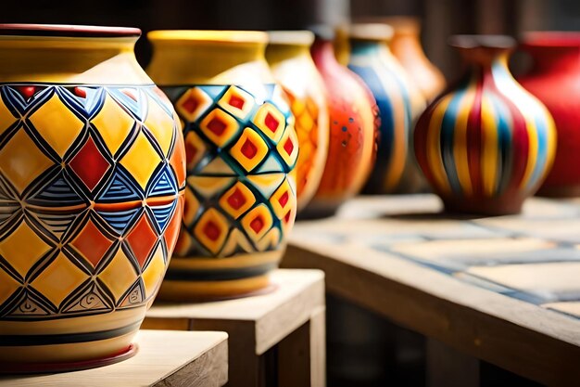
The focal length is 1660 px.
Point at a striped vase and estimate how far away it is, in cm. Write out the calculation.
Position in the image: (485, 134)
Edges: (485, 213), (486, 37)
Size in the image = √((486 - 485)² + (213 - 37)²) = 176 px
Physical size ≈ 26.3 cm
Depth = focal length × physical size / size in the image = 1660 × 26.3 / 176 = 248.1 cm
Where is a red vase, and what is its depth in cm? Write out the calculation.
Position in the image: (344, 132)
Edges: (327, 32), (344, 200)
Size in the image = √((344 - 327)² + (200 - 32)²) = 169 px
Physical size ≈ 24.7 cm
Depth = focal length × physical size / size in the image = 1660 × 24.7 / 169 = 242.6 cm
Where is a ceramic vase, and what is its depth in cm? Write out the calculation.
Position in the image: (228, 161)
Edges: (219, 32), (235, 296)
Size in the image = √((235 - 219)² + (296 - 32)²) = 264 px
Physical size ≈ 28.9 cm
Depth = focal length × physical size / size in the image = 1660 × 28.9 / 264 = 181.7 cm
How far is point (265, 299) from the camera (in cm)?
187.2
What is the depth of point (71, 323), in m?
1.62
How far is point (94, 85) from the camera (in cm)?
160.0
